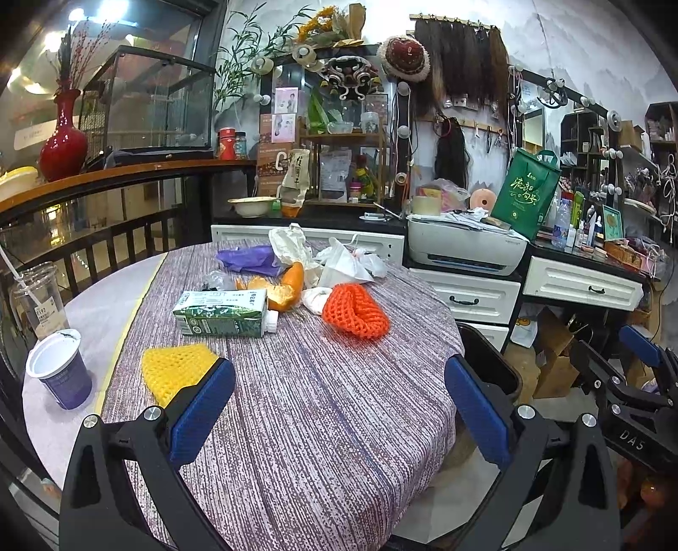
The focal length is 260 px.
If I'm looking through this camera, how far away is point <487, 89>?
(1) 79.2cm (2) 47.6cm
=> (1) 79.2cm
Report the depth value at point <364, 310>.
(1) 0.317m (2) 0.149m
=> (1) 0.317m
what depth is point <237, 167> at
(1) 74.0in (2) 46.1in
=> (2) 46.1in
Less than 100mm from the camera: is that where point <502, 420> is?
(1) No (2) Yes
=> (2) Yes
